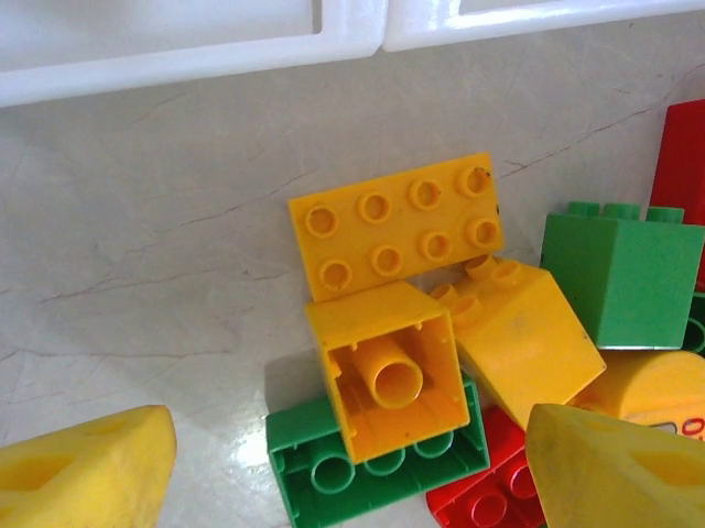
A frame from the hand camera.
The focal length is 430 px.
Is the green cube at 622,276 located at the right of the gripper, in this picture?
A) Yes B) No
A) Yes
Needed: the hand-frame displacement taking the fingertips to the green brick at 320,479.
A) 8 mm to the left, then 40 mm up, then 19 mm forward B) 8 mm to the left, then 40 mm down, then 19 mm forward
B) 8 mm to the left, then 40 mm down, then 19 mm forward
Which side would I find the flat orange brick at 397,226 on relative to my fingers, left or right?
A) right B) left
A) right
What's the distance from the claw tips to the hollow yellow-orange brick at 387,367, in mm?
20 mm.
Report the distance the flat orange brick at 397,226 lies ahead of the fingertips along the gripper's heading.
A) 113 mm B) 53 mm
B) 53 mm
